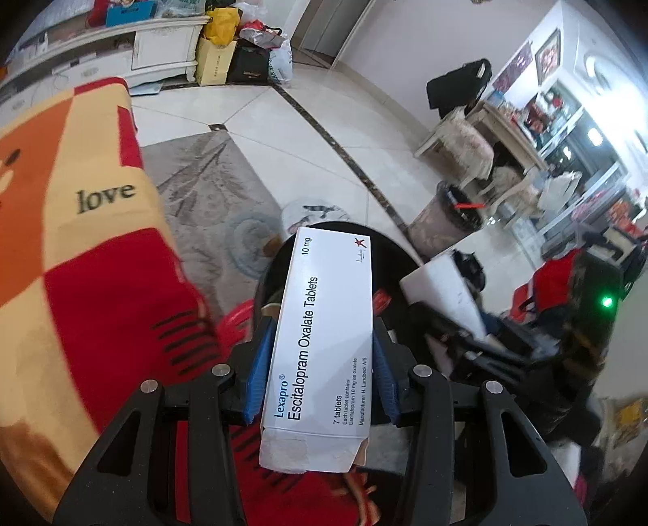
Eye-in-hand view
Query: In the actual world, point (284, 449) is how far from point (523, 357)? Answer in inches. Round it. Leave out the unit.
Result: 6
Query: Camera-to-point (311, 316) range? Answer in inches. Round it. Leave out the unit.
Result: 4
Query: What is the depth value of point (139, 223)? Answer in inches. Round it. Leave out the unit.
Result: 6
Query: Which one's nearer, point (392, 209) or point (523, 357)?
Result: point (523, 357)
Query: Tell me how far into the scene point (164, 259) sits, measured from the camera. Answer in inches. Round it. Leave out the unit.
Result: 6
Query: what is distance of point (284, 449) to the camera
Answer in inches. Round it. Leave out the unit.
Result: 3
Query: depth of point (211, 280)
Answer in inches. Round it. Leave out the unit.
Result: 26
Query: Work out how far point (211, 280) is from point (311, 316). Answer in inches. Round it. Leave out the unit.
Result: 24
